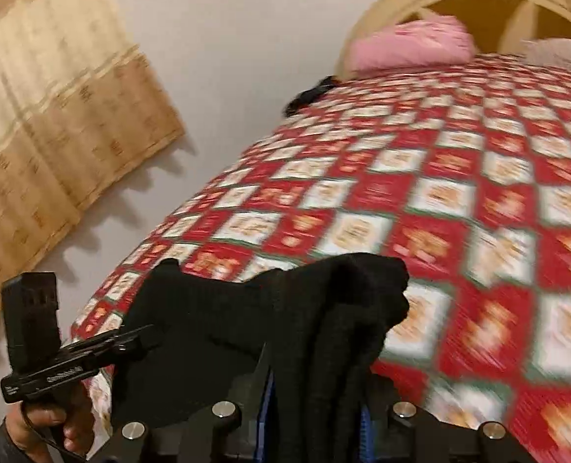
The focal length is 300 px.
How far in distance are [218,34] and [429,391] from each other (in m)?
2.119

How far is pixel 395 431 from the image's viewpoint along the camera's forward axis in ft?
0.209

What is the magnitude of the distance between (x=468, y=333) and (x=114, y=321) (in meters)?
0.539

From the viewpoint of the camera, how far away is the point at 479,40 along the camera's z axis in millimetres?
1083

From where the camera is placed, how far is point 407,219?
0.354 metres

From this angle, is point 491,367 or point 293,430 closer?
point 293,430

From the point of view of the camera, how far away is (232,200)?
652mm

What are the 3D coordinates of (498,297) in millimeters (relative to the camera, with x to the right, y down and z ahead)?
(185, 53, 213)

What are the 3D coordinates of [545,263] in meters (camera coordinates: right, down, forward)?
(0.245, 0.021, 0.210)

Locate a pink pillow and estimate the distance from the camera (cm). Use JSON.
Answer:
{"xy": [411, 46], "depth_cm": 107.4}

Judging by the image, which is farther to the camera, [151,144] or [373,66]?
[151,144]

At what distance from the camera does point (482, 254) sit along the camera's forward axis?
0.262 m

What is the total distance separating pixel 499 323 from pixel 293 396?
0.202m

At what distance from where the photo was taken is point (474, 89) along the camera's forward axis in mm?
698

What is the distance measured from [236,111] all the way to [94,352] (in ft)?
6.104

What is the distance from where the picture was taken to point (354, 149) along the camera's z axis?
0.594 meters

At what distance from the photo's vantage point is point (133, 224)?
1.436 metres

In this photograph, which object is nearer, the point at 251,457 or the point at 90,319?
the point at 251,457
